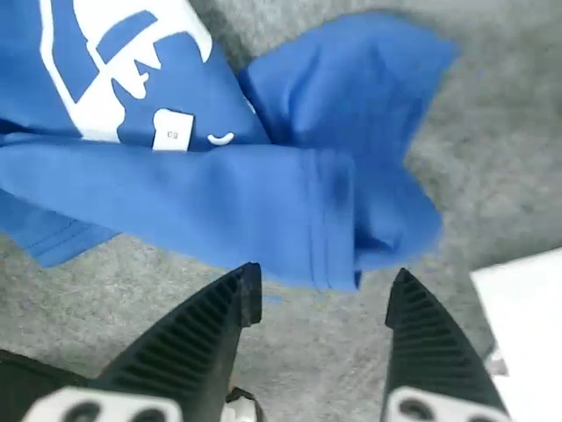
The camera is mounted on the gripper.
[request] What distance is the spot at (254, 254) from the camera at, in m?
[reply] 0.172 meters
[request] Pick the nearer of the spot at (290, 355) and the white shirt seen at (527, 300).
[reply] the white shirt seen at (527, 300)
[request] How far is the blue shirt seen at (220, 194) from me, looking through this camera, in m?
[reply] 0.164 meters
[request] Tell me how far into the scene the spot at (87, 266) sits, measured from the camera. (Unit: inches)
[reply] 9.0 inches
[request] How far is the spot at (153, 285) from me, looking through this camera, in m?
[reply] 0.234 meters
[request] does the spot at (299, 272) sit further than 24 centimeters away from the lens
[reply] no
